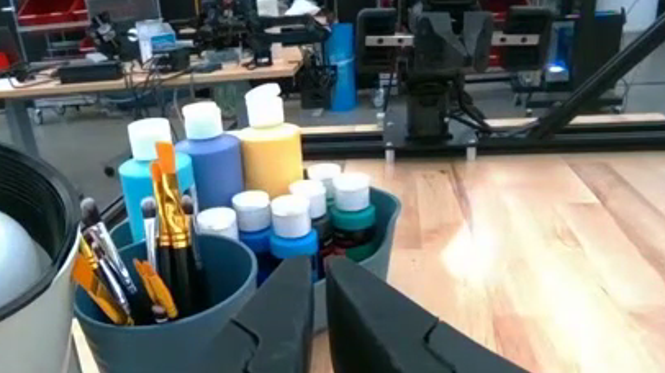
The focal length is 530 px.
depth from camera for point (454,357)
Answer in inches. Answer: 2.6 in
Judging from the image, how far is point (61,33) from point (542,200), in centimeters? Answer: 487.9 cm
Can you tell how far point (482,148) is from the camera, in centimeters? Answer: 75.2 cm
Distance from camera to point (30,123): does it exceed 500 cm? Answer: no
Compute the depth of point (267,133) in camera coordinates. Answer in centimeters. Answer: 39.9 cm
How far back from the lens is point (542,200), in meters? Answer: 0.603 m
